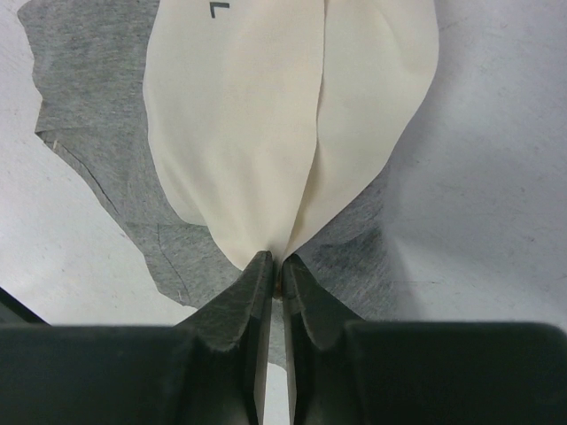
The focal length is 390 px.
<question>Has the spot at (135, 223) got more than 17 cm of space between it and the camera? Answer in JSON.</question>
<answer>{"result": true}</answer>
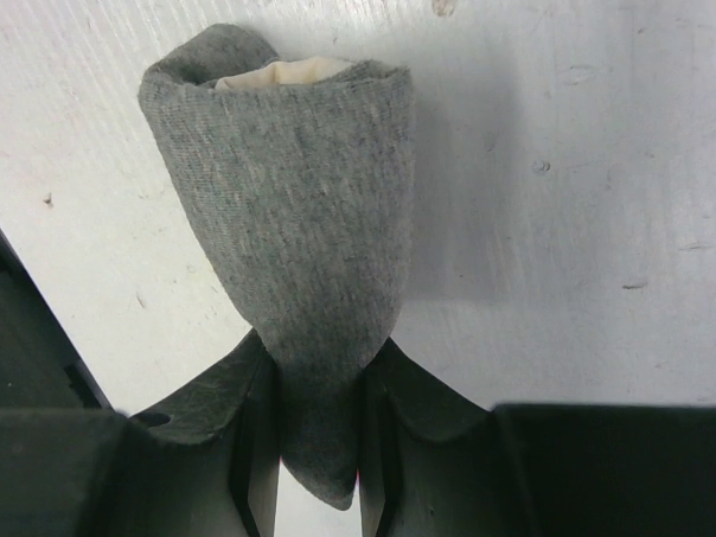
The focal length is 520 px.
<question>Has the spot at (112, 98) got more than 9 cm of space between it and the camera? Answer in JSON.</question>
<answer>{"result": true}</answer>
